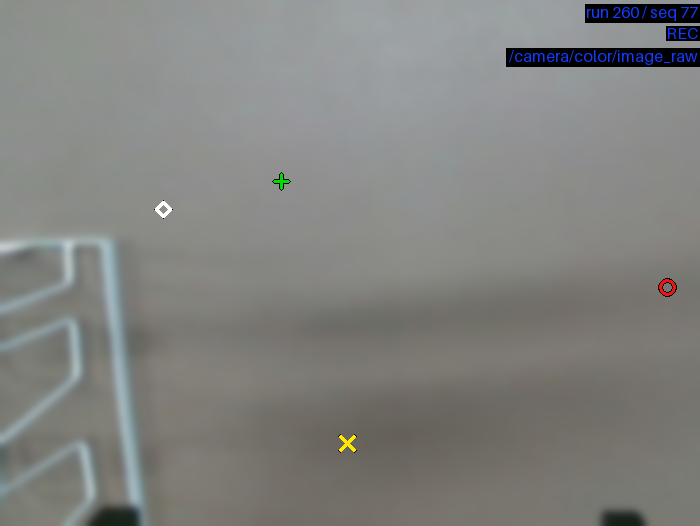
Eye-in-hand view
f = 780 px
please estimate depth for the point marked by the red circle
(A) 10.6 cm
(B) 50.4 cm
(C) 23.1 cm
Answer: B
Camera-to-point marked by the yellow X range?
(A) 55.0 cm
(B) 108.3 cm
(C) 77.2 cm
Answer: A
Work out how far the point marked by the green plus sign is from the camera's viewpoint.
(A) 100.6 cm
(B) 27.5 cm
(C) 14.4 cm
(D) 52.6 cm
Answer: D
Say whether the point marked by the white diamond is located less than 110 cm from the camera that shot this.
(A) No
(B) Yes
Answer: B
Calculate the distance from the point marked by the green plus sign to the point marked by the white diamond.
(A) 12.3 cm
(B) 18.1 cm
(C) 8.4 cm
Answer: C
